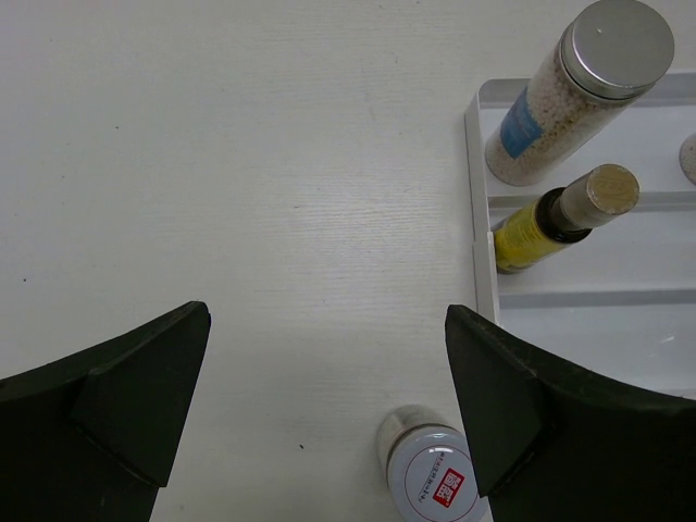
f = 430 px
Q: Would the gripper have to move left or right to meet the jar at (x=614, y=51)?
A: right
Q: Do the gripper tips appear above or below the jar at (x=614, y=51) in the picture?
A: below
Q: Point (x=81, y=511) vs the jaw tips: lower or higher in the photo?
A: lower
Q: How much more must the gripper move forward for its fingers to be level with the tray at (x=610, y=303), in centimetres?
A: 12.2
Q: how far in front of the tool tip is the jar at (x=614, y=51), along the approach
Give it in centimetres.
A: 15.9
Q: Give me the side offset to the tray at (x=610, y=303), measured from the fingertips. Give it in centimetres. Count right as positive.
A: 23.4
